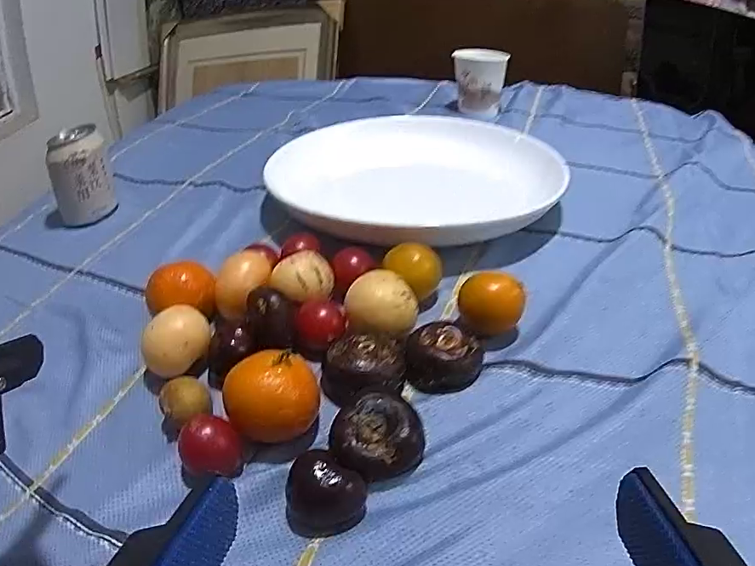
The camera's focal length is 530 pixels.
What would you say the width of the dark purple fruit is? Report lengths in cm. Digits only.
Answer: 3.3
Between the dark purple fruit and the empty white plate, which is at greater depth?
Answer: empty white plate
